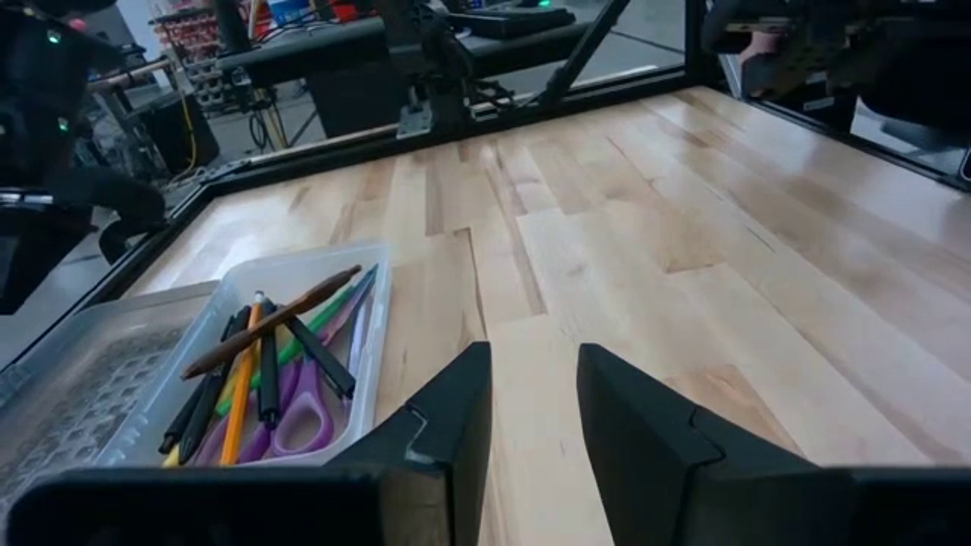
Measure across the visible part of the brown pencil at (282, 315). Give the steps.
True span ≈ 14.8 cm
Opposite edges: (182, 377), (360, 268)
Span in the image = √((360 - 182)² + (377 - 268)²) = 209 px
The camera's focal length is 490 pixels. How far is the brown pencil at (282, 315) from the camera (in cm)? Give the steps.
Distance = focal length × true span / span in the image = 490 × 14.8 / 209 = 34.7 cm
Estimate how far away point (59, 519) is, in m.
0.04
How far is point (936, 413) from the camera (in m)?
0.23
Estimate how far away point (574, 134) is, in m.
0.63
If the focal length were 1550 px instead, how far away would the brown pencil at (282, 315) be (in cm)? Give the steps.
Distance = focal length × true span / span in the image = 1550 × 14.8 / 209 = 109.8 cm
